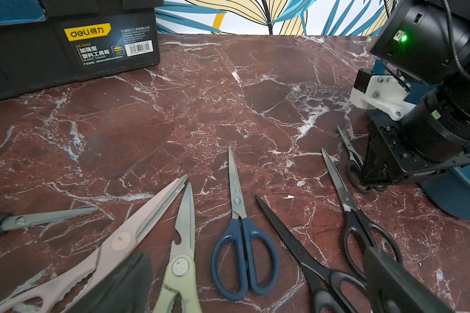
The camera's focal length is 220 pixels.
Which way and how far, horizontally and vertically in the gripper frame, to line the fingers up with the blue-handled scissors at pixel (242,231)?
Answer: 1.5 centimetres left / 11.1 centimetres down
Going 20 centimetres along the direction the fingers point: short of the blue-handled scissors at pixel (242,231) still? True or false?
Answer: false
